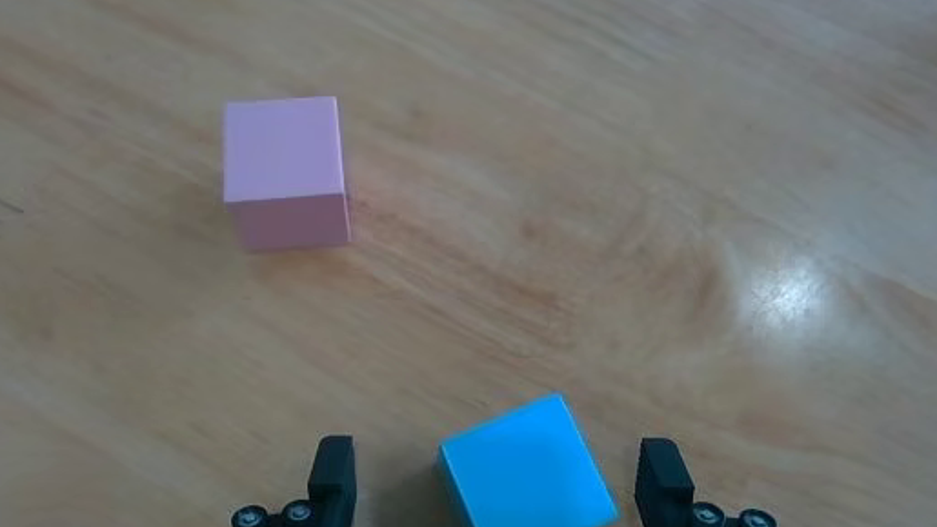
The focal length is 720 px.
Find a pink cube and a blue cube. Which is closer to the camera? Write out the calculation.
Pink cube: at (284, 151), depth ~ 18.1 cm
Blue cube: at (530, 493), depth ~ 15.2 cm
Comparison: 15.2 < 18.1
Closer to the camera: blue cube
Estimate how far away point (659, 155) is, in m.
0.225
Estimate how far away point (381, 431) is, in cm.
18.6
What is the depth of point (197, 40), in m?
0.230
